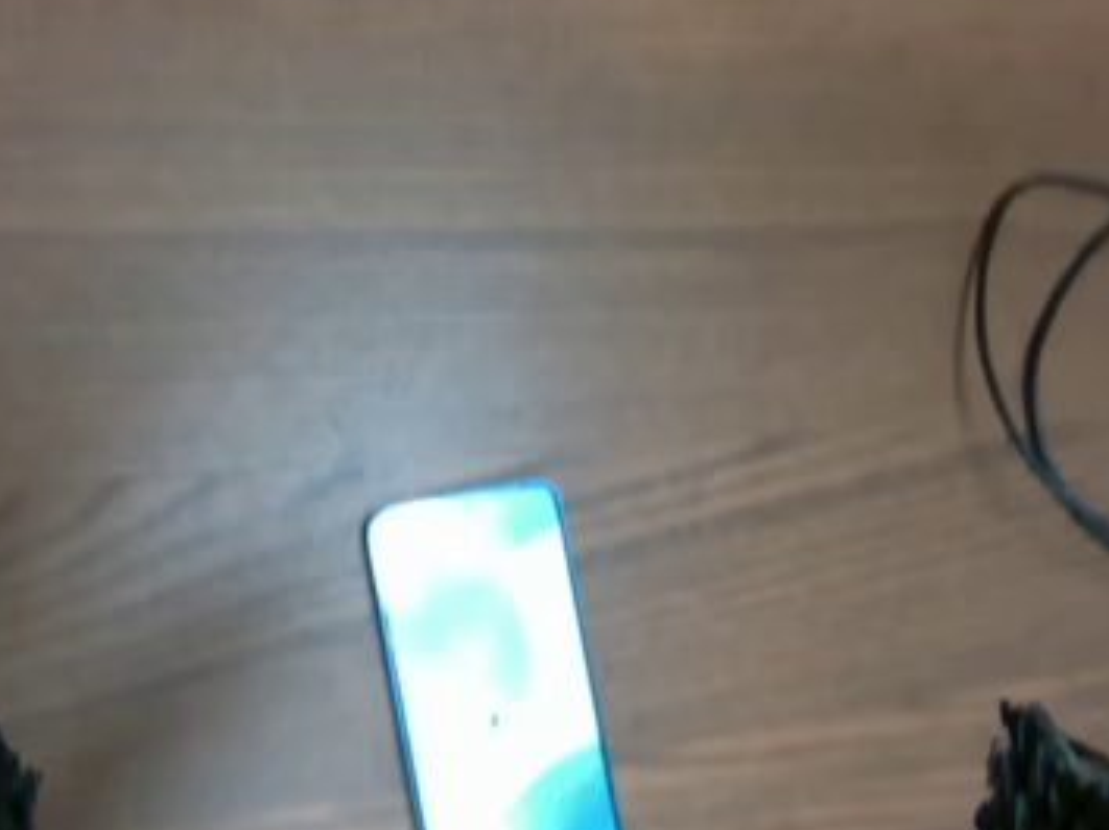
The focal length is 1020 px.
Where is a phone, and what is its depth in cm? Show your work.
Location: (468, 549)
Edges: (398, 729), (592, 694)
Span in pixels = sqrt((592 - 398)^2 + (729 - 694)^2) = 197 px
Actual span ≈ 7.4 cm
Depth = focal length * actual span / span in pixels = 1020 * 7.4 / 197 = 38.3 cm
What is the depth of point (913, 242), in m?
0.475
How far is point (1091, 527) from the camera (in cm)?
48.4
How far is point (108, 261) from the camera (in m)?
0.361
